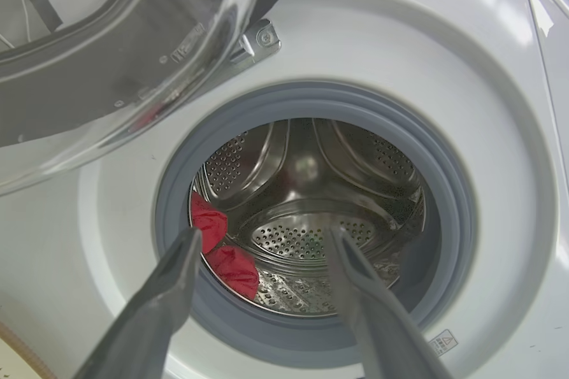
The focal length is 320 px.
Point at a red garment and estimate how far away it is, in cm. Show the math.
Location: (229, 260)
Edges: (216, 249), (257, 287)
Size in pixels = √((257 − 216)² + (287 − 249)²) = 56 px
True size ≈ 9.7 cm
Depth = focal length × true size ÷ size in pixels = 320 × 9.7 ÷ 56 = 55.4 cm
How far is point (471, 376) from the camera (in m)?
0.357
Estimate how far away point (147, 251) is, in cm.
38.3
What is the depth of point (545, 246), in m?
0.296
